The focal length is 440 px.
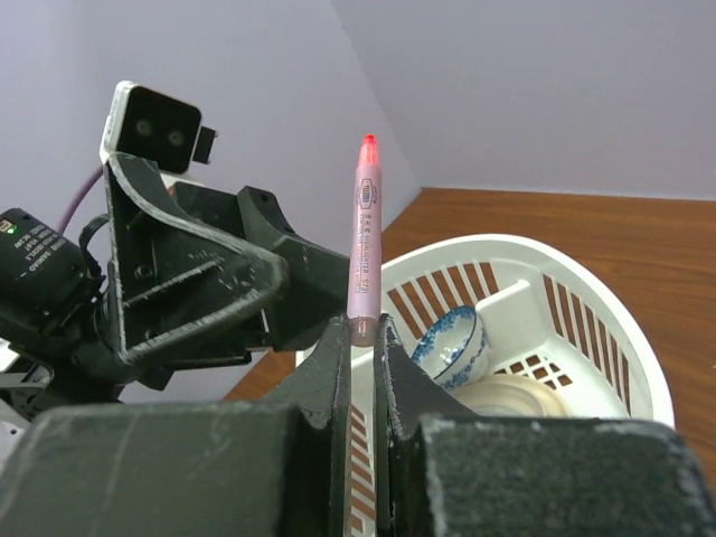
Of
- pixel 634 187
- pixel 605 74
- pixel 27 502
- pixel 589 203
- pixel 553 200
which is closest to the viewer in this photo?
pixel 27 502

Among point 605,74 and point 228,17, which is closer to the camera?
point 605,74

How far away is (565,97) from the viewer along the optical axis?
65.5 cm

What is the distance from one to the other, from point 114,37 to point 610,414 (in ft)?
2.714

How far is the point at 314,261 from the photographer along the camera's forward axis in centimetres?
20.3

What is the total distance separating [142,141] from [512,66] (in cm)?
61.5

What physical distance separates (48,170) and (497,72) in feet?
2.289

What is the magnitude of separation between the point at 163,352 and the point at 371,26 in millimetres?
819

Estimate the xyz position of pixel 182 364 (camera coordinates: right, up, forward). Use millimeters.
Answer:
(-84, -40, 200)

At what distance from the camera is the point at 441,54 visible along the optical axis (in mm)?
755

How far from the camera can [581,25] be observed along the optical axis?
1.870ft

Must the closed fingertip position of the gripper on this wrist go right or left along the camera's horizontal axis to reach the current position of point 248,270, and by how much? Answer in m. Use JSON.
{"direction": "left", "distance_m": 0.040}

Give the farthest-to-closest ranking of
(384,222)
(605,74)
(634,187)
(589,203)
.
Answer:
(384,222) → (589,203) → (634,187) → (605,74)

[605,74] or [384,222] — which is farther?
[384,222]

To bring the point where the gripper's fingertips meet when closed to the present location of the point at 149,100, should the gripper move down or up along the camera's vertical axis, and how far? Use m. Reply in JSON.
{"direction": "up", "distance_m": 0.113}

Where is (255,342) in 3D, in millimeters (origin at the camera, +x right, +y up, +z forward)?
(-58, -35, 228)

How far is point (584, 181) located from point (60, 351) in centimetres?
75.5

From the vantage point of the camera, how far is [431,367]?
0.572 metres

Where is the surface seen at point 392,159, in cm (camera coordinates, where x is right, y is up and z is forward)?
(5.8, 26.6, 100.9)

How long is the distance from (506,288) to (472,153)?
417 mm

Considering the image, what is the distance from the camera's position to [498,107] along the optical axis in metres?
0.754

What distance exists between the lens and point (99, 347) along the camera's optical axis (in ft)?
0.822

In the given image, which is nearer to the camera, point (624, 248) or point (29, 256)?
point (29, 256)

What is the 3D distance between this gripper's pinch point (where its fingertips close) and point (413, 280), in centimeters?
44.3

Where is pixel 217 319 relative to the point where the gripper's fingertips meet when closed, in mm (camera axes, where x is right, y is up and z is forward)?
(-53, 2, 11)

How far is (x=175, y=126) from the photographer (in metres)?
0.249

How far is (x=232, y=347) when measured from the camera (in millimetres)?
211
